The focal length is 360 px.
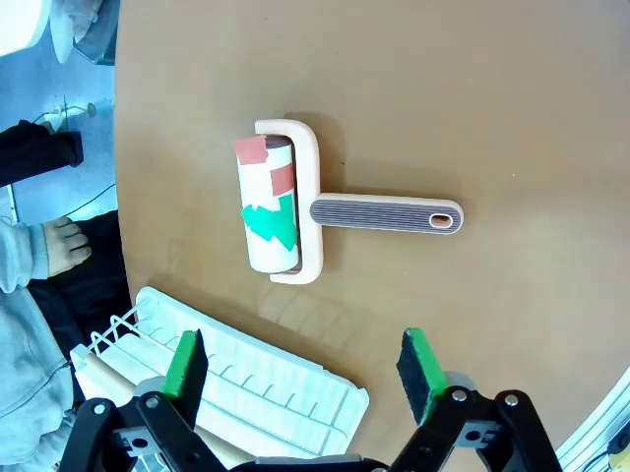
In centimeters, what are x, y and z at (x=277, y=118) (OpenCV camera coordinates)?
(-3.3, -10.6, 29.2)

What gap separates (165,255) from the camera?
0.417m

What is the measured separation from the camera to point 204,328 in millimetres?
406

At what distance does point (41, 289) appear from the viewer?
56.5 cm

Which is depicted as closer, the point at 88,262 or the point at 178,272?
the point at 178,272

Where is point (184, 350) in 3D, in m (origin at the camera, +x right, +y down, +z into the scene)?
(-0.051, 0.042, 0.128)

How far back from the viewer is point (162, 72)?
0.313 meters

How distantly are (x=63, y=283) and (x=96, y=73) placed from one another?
118.8 cm

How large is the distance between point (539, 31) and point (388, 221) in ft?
0.616

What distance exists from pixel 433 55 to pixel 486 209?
4.90 inches

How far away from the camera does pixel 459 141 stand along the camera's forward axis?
24.5 centimetres

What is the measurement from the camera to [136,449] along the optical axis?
89mm

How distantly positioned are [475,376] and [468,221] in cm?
16.7

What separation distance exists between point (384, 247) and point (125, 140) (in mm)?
316

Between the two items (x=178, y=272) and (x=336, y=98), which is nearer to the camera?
(x=336, y=98)

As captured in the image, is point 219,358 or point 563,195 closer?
point 563,195

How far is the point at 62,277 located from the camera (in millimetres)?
617

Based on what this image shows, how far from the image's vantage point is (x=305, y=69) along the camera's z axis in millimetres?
265

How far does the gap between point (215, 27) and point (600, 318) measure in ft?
1.443

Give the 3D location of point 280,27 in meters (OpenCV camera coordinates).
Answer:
(-0.029, -0.177, 0.256)

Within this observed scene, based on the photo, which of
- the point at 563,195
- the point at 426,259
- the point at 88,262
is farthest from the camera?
the point at 88,262

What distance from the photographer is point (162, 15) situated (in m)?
0.285

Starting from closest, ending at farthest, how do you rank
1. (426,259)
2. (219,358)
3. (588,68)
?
1. (588,68)
2. (426,259)
3. (219,358)
